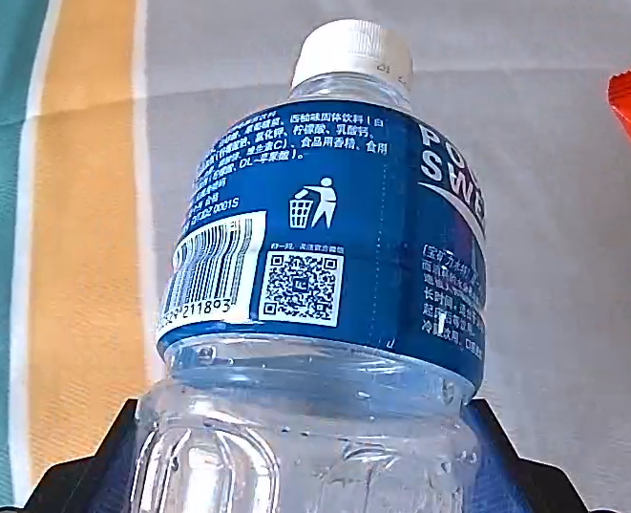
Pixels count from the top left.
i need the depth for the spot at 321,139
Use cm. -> 9.5
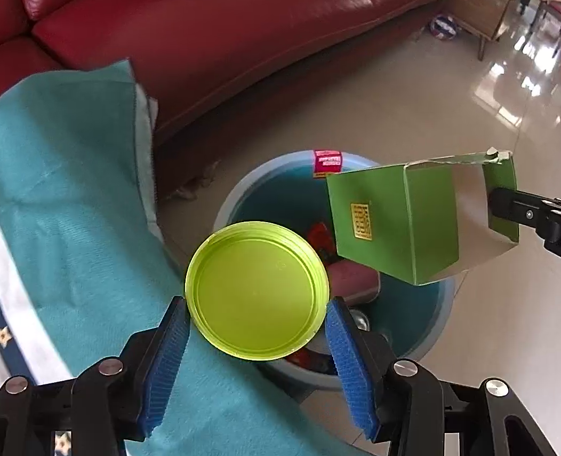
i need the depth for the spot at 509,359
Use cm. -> 65.2
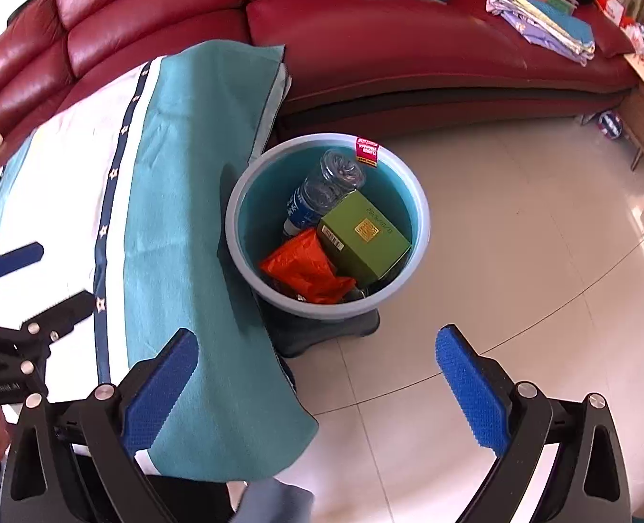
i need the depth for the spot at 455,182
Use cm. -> 80.0
